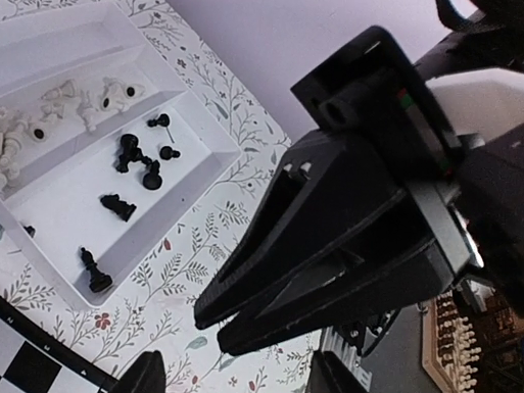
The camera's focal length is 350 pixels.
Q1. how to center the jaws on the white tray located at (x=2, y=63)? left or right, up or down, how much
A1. 0.233 metres to the left and 0.082 metres up in the end effector's frame.

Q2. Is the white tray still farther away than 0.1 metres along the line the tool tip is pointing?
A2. yes

